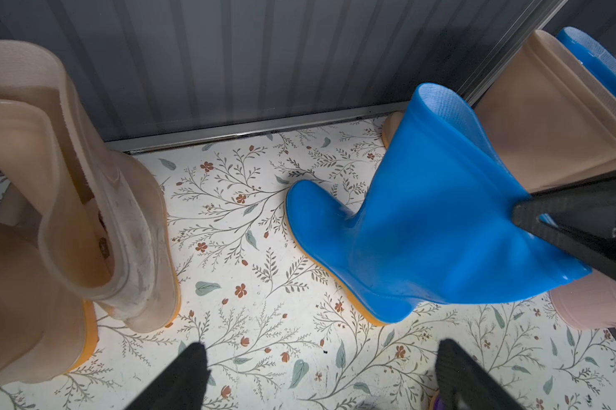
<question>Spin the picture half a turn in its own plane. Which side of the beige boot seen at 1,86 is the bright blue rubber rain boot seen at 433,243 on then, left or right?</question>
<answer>left</answer>
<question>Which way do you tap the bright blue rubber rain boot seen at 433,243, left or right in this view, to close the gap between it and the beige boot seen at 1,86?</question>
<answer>left</answer>
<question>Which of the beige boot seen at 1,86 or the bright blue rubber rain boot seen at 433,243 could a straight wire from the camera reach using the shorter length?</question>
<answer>the beige boot</answer>
